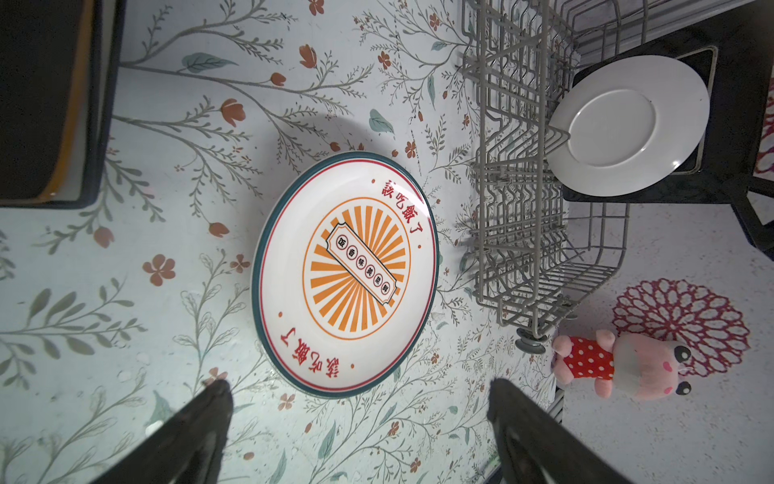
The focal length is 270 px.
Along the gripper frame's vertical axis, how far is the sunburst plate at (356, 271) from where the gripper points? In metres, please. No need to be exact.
For the arm to point straight at the sunburst plate at (356, 271), its up/down shift in the end effector's frame is 0.03 m down.
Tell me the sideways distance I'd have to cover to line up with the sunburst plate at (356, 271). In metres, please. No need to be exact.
Roughly 0.01 m left for the sunburst plate at (356, 271).
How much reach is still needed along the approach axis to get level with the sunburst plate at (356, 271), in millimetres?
124 mm ahead.
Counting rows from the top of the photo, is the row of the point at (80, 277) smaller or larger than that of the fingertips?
The row number is smaller for the point at (80, 277).
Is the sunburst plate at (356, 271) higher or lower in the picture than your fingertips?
The sunburst plate at (356, 271) is higher in the picture.
